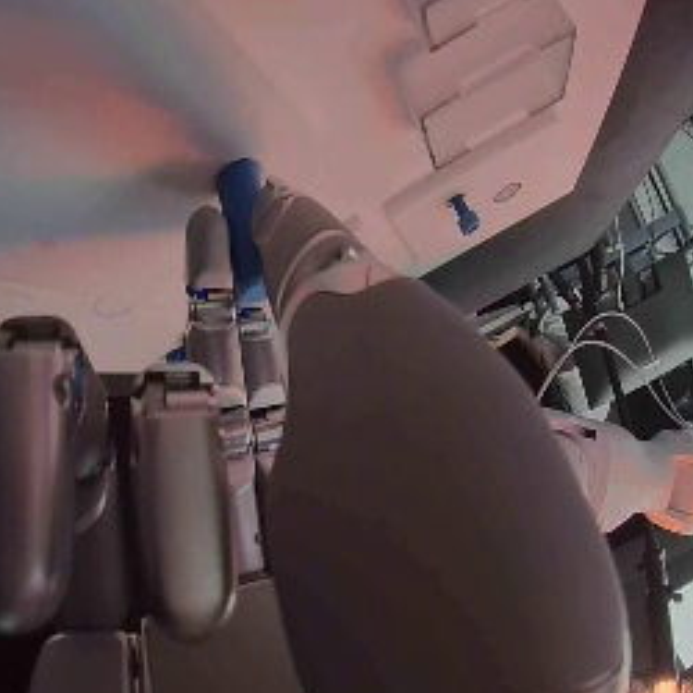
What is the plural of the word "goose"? Geese
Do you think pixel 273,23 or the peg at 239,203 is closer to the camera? pixel 273,23
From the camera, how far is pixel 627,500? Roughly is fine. 366 mm
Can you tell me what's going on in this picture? A grey robot hand holds a blue object between its fingers over a pale table, with another small blue piece nearby and cables and equipment in the background.
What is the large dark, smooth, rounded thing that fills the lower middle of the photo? Part of a robot hand
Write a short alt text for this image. Close-up of a robot hand gripping a blue object above a pale table.
